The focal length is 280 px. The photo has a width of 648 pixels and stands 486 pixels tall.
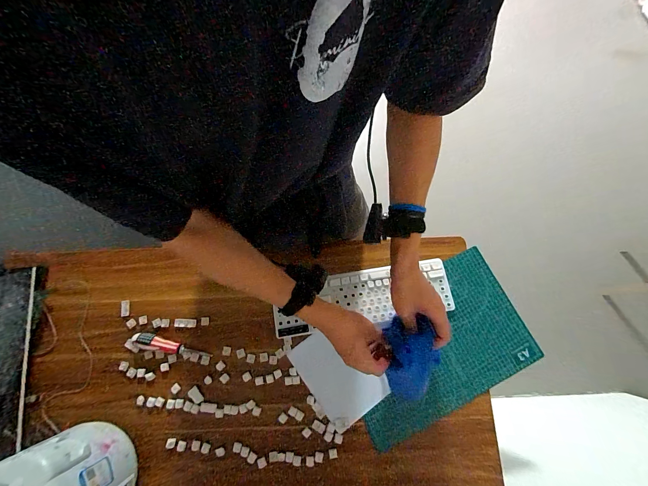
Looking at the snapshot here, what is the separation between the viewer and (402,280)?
1.440ft

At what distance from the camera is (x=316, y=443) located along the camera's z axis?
627 millimetres

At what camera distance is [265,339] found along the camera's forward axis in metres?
0.667

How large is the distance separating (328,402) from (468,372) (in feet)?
1.084

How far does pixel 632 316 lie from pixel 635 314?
0.83 inches

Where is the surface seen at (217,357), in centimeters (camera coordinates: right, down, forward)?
(-25.3, 27.1, 66.6)

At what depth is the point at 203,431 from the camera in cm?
64.1

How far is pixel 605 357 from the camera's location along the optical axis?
4.806 feet

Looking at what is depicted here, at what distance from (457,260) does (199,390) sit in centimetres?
69.6

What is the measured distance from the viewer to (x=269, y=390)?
2.120ft

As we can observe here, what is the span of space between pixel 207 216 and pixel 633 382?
2.068 meters

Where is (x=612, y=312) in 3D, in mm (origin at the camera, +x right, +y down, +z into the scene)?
(1573, 376, 1527)

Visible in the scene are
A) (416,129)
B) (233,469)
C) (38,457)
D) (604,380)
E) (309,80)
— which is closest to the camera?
(309,80)

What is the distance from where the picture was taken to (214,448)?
62.8 cm

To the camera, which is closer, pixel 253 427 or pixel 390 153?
pixel 390 153

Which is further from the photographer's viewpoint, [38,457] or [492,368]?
[492,368]

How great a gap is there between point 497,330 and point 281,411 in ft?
1.791

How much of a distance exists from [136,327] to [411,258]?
2.149 feet

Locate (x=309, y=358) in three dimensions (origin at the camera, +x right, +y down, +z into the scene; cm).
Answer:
(-3.4, 27.7, 67.5)

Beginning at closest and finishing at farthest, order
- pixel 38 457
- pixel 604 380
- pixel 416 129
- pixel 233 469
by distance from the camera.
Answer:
pixel 416 129
pixel 38 457
pixel 233 469
pixel 604 380

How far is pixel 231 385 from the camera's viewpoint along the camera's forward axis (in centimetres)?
65.1

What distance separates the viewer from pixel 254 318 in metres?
0.677
